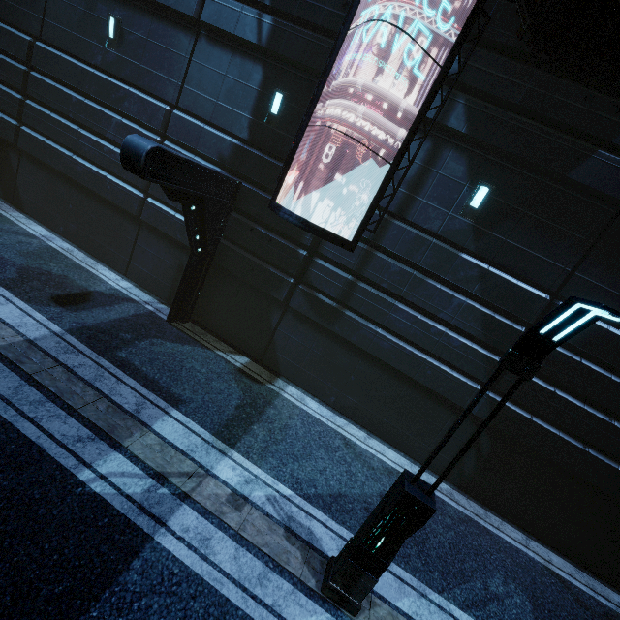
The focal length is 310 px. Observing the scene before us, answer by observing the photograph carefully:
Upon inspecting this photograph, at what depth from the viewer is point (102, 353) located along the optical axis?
7.51 metres

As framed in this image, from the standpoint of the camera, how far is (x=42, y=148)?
1120 cm

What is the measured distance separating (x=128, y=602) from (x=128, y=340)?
590cm

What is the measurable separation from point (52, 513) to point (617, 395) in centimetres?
1148

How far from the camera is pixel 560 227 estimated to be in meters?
7.39

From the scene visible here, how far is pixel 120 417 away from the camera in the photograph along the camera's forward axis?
6.17m

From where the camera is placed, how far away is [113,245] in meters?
11.3

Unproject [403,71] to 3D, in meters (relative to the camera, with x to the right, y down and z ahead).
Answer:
(2.39, -6.12, 7.94)

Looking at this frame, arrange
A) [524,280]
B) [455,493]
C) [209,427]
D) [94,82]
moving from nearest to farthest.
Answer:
[209,427] → [524,280] → [455,493] → [94,82]

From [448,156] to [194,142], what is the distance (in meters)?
7.31

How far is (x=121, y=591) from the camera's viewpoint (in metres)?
3.97

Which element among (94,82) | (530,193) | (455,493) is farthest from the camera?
(94,82)

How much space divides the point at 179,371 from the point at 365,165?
7.43 metres

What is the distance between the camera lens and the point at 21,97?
1112 centimetres

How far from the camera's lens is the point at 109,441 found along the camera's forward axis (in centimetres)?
568

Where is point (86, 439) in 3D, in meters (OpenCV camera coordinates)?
(-3.96, 2.29, 5.50)

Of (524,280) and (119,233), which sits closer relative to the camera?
(524,280)

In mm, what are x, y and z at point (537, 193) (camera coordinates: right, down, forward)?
(5430, -2790, 7410)

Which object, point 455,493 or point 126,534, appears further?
point 455,493

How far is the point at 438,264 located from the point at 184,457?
736 centimetres

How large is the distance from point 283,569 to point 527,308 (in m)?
7.70

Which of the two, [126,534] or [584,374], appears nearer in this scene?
[126,534]

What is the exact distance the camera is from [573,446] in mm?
7941
